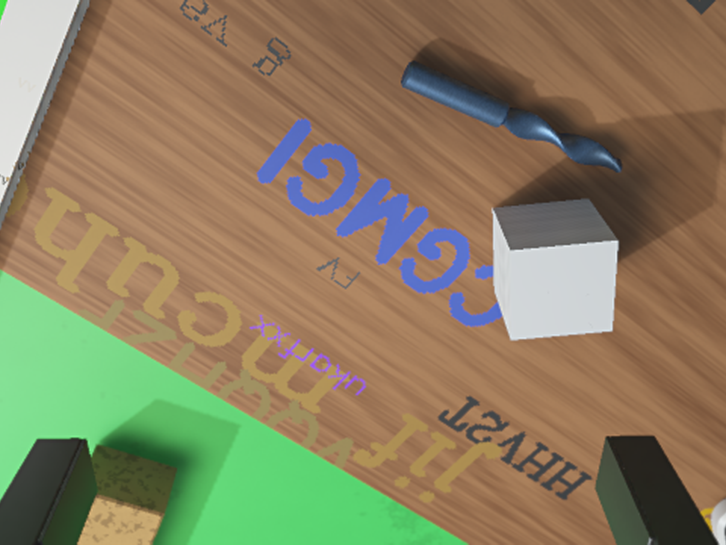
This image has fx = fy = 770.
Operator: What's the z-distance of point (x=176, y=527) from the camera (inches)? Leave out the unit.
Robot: 11.1
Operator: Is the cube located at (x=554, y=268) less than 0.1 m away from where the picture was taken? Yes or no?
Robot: No.
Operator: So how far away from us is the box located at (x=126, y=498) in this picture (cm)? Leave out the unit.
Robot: 24.8
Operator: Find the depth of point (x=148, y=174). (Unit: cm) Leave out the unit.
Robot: 21.7
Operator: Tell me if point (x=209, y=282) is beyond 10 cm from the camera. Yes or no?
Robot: Yes.
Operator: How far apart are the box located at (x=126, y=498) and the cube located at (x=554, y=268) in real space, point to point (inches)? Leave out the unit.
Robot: 6.1
